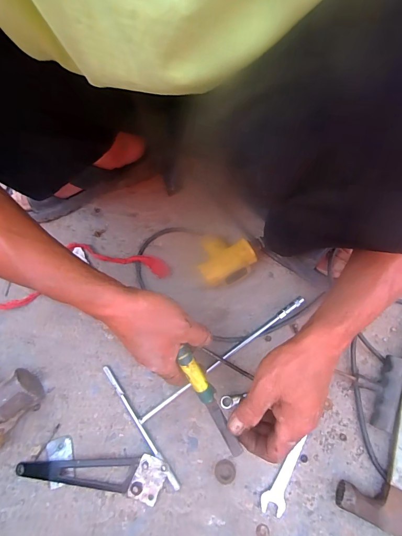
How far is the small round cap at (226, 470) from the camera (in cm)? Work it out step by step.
Edges: (225, 459), (225, 485)
Real span across the view ≈ 3.3 cm
Span in the image = 485 − 459 = 26 px
Focal length ≈ 310 px
Depth = focal length × real span / span in the image = 310 × 3.3 / 26 = 39.3 cm
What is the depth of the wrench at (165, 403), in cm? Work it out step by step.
Edges: (303, 298), (174, 489)
Real span across the view ≈ 32.9 cm
Span in the image = √((303 − 174)² + (489 − 298)²) = 230 px
Depth = focal length × real span / span in the image = 310 × 32.9 / 230 = 44.3 cm
